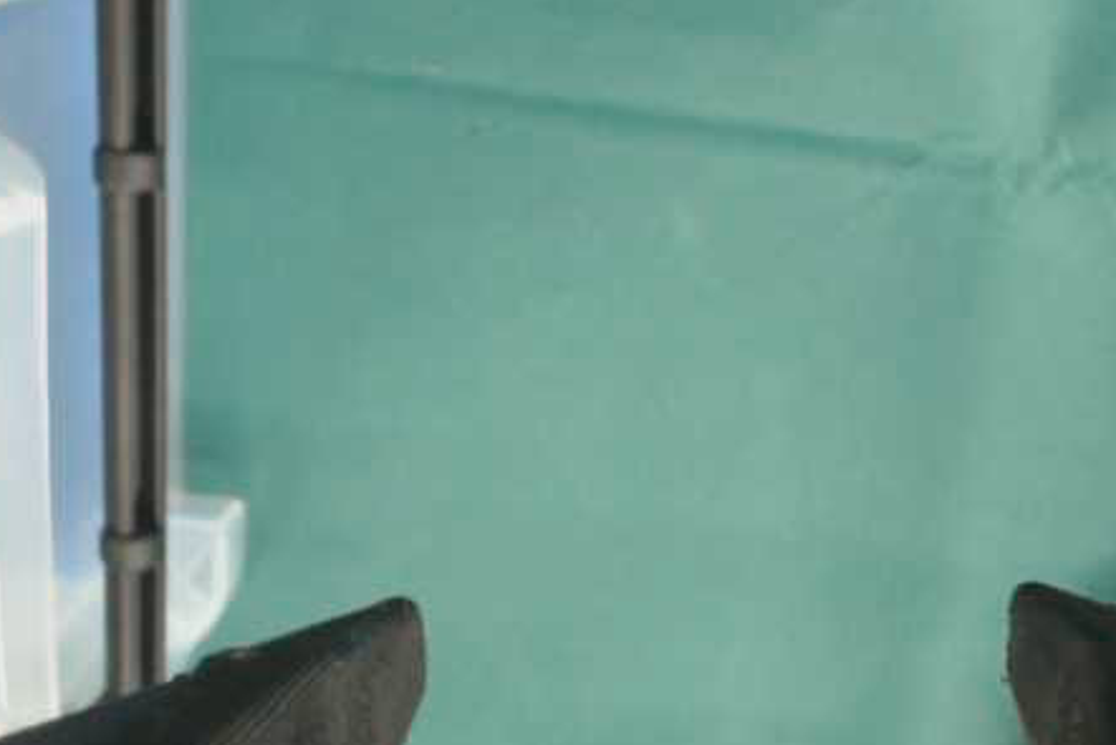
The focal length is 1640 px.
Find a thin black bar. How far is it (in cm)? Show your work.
Position in the image: (132, 337)
Edge pixels: (102, 324), (167, 324)
Apparent size = 167 − 102 = 65 px
True size ≈ 1.0 cm
Distance = focal length × true size ÷ apparent size = 1640 × 1.0 ÷ 65 = 25.2 cm
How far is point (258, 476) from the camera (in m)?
0.363
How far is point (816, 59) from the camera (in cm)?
32.7
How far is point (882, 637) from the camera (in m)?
0.376
